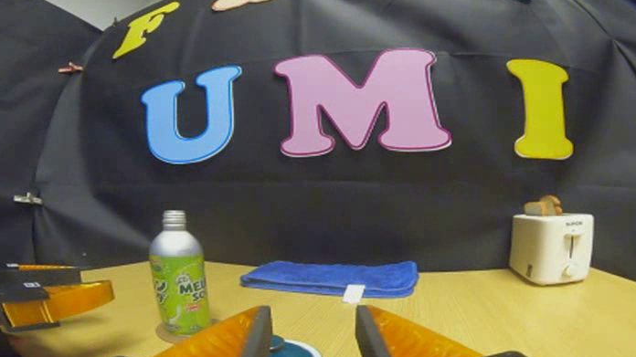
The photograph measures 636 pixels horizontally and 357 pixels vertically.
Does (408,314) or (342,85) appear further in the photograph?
(342,85)

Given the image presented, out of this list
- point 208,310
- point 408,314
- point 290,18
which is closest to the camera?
point 208,310

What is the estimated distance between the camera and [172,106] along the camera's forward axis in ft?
2.19

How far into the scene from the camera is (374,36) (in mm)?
534

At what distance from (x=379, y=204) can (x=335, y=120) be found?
224 mm

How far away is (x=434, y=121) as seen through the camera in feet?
1.72

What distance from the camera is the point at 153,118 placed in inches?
26.95

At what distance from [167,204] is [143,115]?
0.32m

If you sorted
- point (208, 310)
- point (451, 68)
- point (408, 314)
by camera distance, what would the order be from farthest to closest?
point (451, 68) → point (408, 314) → point (208, 310)

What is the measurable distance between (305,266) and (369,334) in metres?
0.55

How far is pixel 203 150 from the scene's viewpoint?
66.5 cm

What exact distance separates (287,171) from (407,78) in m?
0.36

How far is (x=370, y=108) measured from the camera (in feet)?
1.84

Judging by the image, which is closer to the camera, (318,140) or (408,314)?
(408,314)

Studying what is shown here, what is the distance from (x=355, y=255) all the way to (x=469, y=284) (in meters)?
0.27

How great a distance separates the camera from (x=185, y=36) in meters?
0.65

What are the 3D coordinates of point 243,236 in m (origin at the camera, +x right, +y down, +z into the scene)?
(-0.191, 0.164, 0.681)

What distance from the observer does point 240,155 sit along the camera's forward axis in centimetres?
65.1

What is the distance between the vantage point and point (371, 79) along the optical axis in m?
0.55

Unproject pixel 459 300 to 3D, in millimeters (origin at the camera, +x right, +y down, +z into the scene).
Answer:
(237, 217, 366)

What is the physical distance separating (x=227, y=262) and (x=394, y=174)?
51.1cm

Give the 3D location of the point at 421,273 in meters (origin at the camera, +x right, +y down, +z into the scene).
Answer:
(0.240, 0.236, 0.562)
